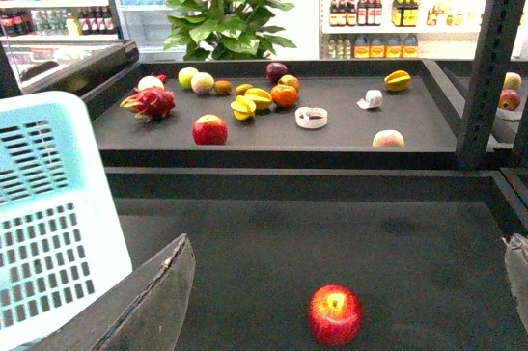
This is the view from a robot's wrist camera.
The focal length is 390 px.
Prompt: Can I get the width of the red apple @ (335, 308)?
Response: 7.5cm

